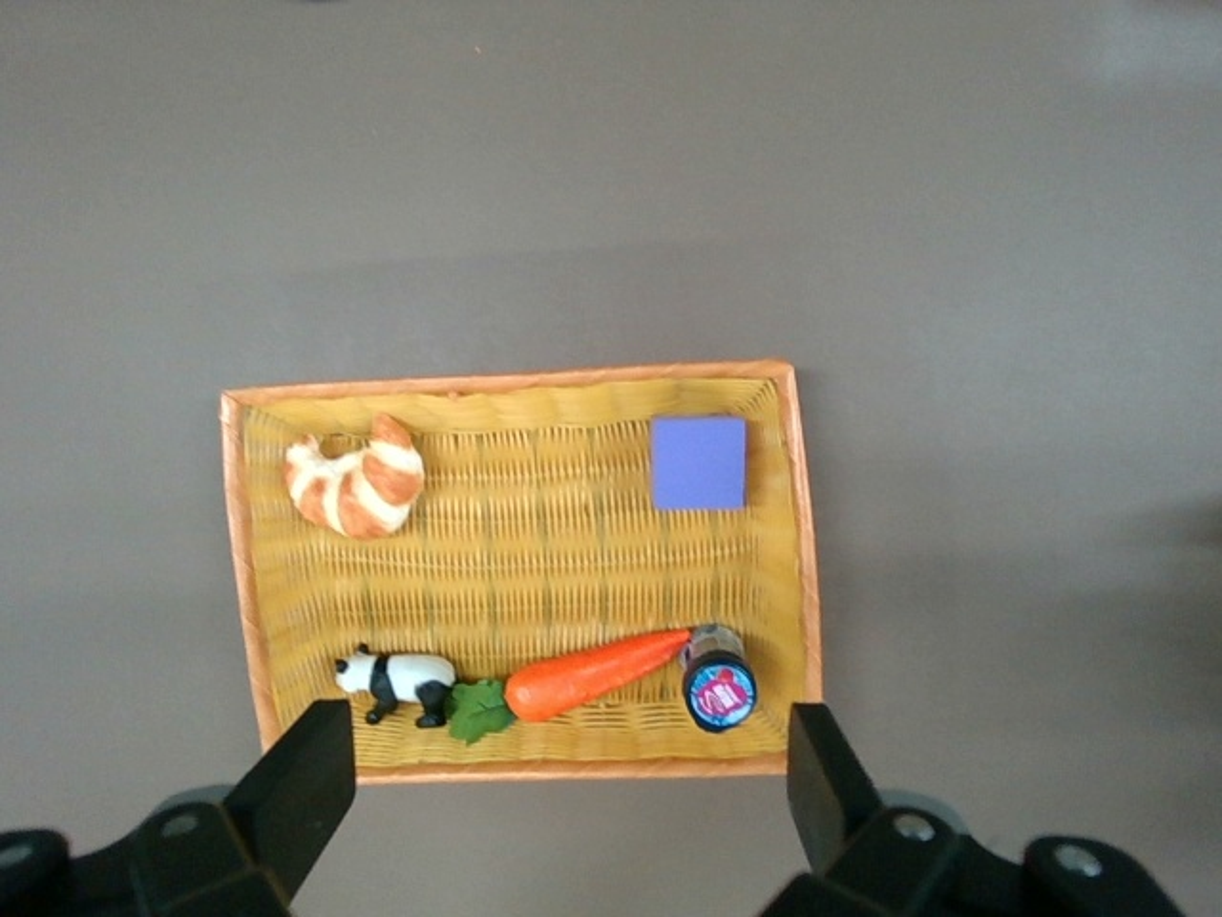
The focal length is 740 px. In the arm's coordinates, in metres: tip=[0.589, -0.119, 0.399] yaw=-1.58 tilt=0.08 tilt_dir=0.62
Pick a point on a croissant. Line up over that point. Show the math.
Croissant: pixel (363, 491)
Spot straight below the gripper: (628, 535)
Offset right in the image ≈ -0.183 m
Offset up in the image ≈ 0.038 m
Image right, in the arm's axes = (cos(yaw), sin(yaw)) = (cos(-1.58), sin(-1.58)) = (-0.009, -1.000)
Image up, in the arm's axes = (-sin(yaw), cos(yaw)) = (1.000, -0.009)
Move = offset right · image right + offset up · image up = -0.183 · (-0.009, -1.000) + 0.038 · (1.000, -0.009) = (0.040, 0.183) m
Goal = tip + move = (0.589, -0.119) + (0.040, 0.183) = (0.629, 0.064) m
Length of the move = √(0.040² + 0.183²) = 0.187 m
Lined up already (within 0.02 m)? 0.187 ≥ 0.02, so no
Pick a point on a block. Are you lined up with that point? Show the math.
Block: pixel (697, 449)
Spot straight below the gripper: (628, 535)
Offset right in the image ≈ 0.048 m
Offset up in the image ≈ 0.064 m
Image right, in the arm's axes = (cos(yaw), sin(yaw)) = (cos(-1.58), sin(-1.58)) = (-0.009, -1.000)
Image up, in the arm's axes = (-sin(yaw), cos(yaw)) = (1.000, -0.009)
Move = offset right · image right + offset up · image up = 0.048 · (-0.009, -1.000) + 0.064 · (1.000, -0.009) = (0.064, -0.049) m
Goal = tip + move = (0.589, -0.119) + (0.064, -0.049) = (0.653, -0.168) m
Length of the move = √(0.064² + (-0.049)²) = 0.081 m
Lined up (within 0.02 m)? 0.081 ≥ 0.02, so no
